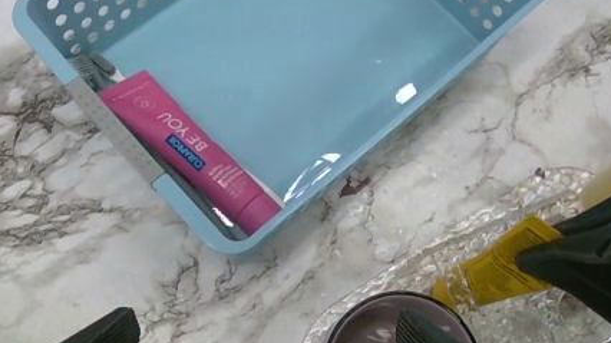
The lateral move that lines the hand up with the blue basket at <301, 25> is 0.6 in right.
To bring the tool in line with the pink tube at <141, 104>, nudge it left.
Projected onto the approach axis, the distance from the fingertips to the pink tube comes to 9.6 in.
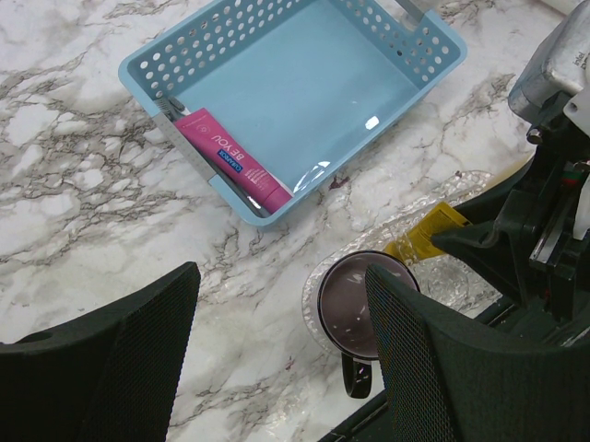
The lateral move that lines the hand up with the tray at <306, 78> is 0.7 in right.
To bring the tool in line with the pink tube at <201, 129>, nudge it left.
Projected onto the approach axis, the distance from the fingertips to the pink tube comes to 9.6 in.
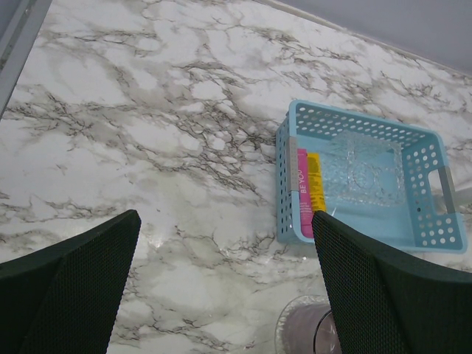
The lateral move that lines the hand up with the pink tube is 4.2 in right.
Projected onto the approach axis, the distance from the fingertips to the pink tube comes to 6.8 in.
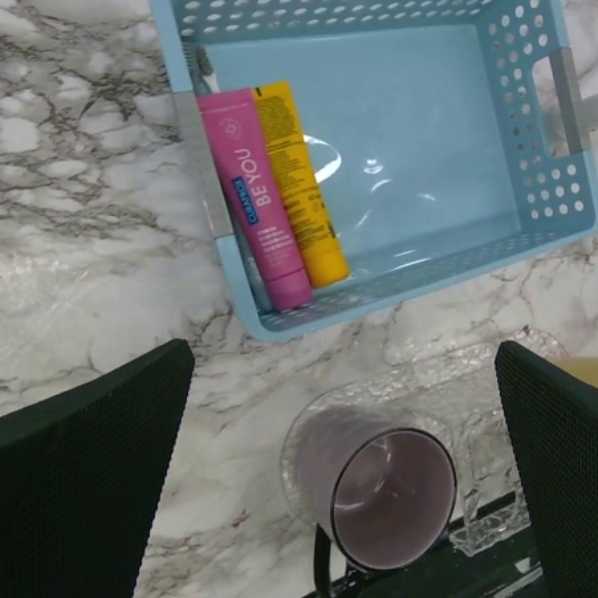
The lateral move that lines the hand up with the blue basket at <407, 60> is 1.6 in right.
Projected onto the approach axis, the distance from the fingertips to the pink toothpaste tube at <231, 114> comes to 8.9 in.
